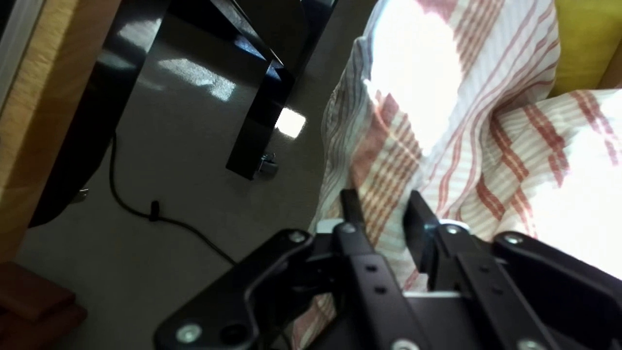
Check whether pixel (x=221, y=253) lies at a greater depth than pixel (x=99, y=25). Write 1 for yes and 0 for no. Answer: 1
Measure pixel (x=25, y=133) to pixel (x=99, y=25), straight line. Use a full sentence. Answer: Pixel (x=99, y=25) lies at a distance from pixel (x=25, y=133) of about 8.1 centimetres.
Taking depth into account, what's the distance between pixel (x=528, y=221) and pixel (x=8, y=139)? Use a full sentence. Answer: A string stretched from pixel (x=528, y=221) to pixel (x=8, y=139) would measure 31.0 centimetres.
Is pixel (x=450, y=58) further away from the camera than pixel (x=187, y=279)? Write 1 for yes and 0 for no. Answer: 0
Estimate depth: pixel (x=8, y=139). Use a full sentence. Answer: Pixel (x=8, y=139) appears at a camera distance of 21.6 centimetres.
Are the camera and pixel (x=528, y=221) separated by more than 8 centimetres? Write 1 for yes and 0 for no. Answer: 1
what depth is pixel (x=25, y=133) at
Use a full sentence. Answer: From the viewpoint of this photo, pixel (x=25, y=133) is 21.6 centimetres away.
